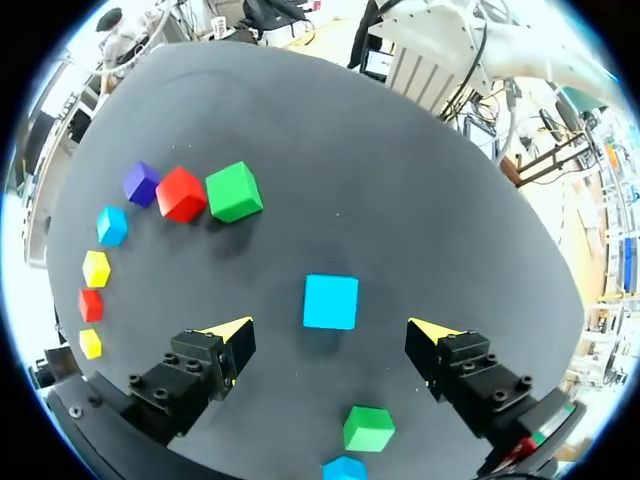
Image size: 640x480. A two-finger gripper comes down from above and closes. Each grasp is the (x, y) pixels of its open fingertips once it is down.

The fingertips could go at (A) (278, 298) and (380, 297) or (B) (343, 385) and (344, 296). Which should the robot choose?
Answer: A

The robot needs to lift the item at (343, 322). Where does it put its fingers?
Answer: [[291, 295], [368, 299]]

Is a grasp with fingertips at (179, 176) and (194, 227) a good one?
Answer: Yes

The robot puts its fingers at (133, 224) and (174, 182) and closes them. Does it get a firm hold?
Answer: No

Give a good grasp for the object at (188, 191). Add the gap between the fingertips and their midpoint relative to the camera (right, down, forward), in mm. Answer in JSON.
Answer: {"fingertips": [[162, 226], [215, 170]], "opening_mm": 70, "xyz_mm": [-121, -39, 146]}

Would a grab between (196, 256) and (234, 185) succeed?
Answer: No

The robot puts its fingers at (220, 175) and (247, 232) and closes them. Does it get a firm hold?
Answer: Yes

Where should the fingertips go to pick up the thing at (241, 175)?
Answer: [[231, 159], [252, 244]]

